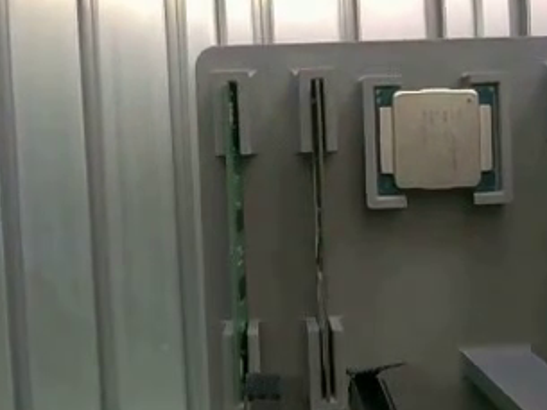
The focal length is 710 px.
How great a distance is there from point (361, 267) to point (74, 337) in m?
0.135

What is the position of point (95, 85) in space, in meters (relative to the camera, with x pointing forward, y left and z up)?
(0.324, 0.081, 0.055)

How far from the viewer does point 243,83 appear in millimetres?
294

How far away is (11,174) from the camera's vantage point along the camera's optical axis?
32.3 cm

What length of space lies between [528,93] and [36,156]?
22.6 centimetres

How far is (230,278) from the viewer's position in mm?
322

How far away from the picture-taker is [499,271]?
12.71 inches

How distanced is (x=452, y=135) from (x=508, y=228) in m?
0.054

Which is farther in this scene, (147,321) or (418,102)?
(147,321)

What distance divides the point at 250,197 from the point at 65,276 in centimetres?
9.2

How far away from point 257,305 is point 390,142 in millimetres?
94

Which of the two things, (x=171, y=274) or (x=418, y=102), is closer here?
(x=418, y=102)

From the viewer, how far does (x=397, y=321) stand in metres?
0.323

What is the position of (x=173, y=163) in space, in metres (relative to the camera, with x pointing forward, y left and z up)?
(0.324, 0.046, 0.019)

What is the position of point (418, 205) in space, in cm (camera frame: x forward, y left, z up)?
(31.9, -6.6, 0.0)

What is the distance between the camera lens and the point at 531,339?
1.067 feet

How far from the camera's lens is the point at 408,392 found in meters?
0.325

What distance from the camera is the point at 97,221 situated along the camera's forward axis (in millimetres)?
325

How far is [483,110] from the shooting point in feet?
1.002

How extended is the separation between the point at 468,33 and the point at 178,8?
13.5 cm

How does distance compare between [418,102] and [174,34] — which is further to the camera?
[174,34]
